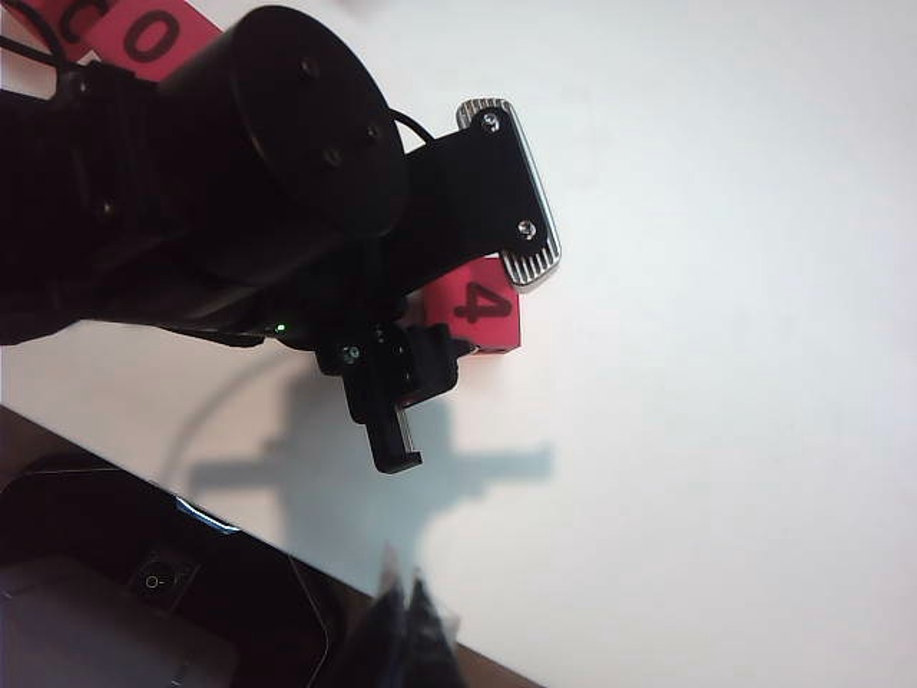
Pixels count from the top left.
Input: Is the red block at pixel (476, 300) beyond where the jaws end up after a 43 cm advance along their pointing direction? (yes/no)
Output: No
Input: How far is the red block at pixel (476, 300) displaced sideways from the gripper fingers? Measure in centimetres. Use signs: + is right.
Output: +1
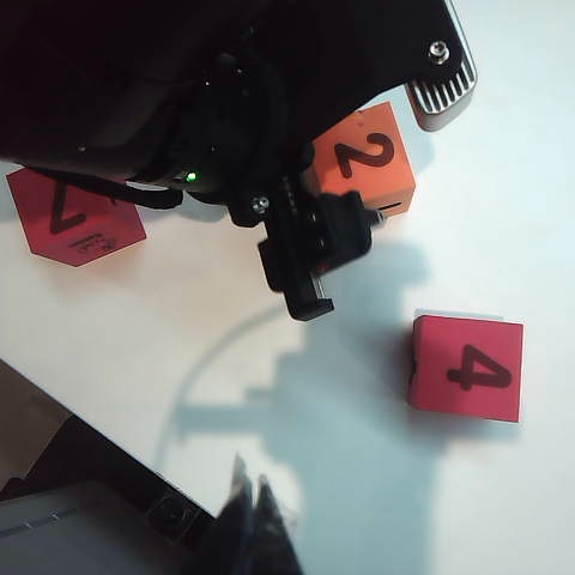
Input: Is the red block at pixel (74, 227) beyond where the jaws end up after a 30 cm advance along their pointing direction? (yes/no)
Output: No
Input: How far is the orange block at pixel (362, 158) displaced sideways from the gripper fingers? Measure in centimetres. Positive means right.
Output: +4
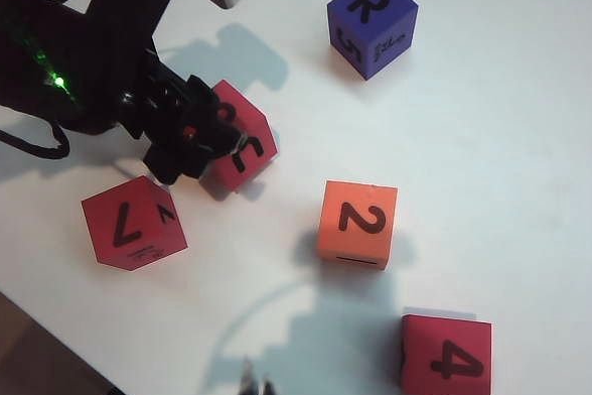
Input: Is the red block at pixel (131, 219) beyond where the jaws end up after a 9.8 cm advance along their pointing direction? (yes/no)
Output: Yes
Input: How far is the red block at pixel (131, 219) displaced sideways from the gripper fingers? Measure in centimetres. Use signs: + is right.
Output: -12
